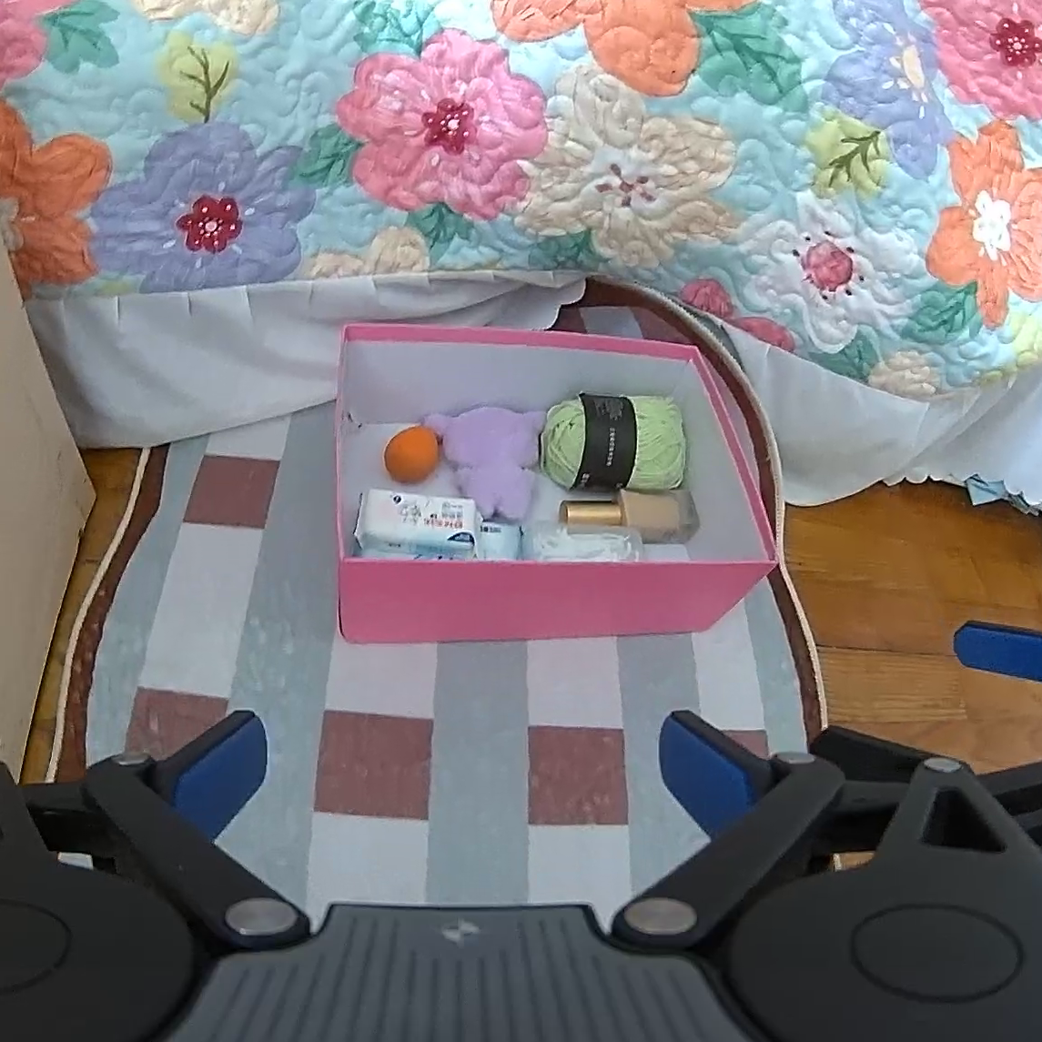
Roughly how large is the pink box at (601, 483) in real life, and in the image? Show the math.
Actual span ≈ 31.3 cm
Endpoints: (338, 483), (755, 483)
Span in the image = 755 − 338 = 417 px
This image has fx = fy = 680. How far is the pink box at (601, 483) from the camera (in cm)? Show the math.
Depth = focal length × actual span / span in the image = 680 × 31.3 / 417 = 51.0 cm
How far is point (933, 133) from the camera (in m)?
0.29
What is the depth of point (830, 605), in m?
0.54
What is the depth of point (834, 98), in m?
0.30
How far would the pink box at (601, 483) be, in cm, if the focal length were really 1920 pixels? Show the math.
Depth = focal length × actual span / span in the image = 1920 × 31.3 / 417 = 144.1 cm
